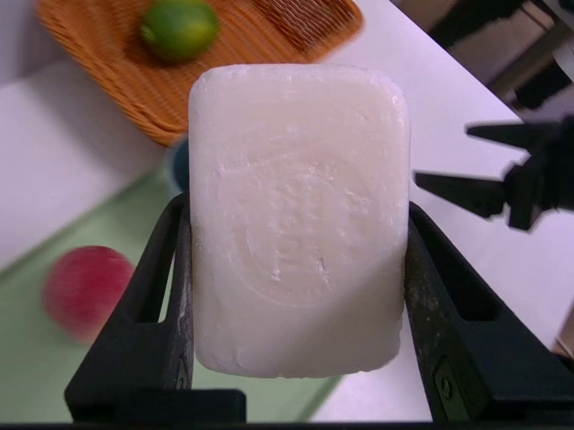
<question>Pixel (455, 146) vs pixel (306, 281), which is nearer the lens?</question>
<answer>Pixel (306, 281)</answer>
<question>Pixel (274, 376) vs pixel (485, 159), which is nearer the lens?</question>
<answer>Pixel (274, 376)</answer>
<question>Pixel (171, 104) vs pixel (535, 246), which is nearer the lens?</question>
<answer>Pixel (171, 104)</answer>
<question>Tell me the distance from the camera to pixel (289, 344).</question>
<answer>4 inches</answer>
